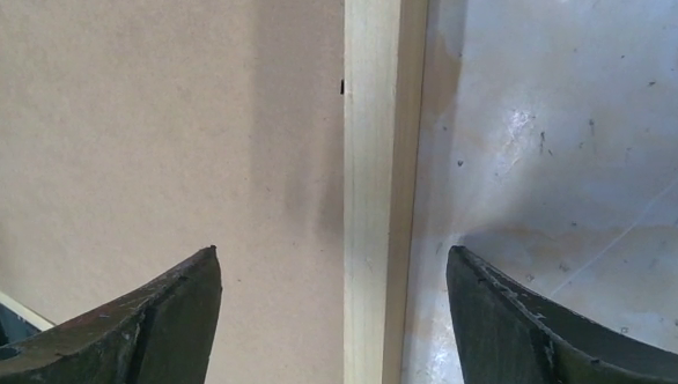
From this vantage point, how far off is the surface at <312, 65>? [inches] 6 inches.
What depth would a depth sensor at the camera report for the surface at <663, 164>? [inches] That's 4 inches.
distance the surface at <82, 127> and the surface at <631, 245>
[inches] It's about 9 inches.
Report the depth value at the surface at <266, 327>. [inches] Estimated at 8 inches.
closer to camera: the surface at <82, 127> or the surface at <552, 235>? the surface at <552, 235>
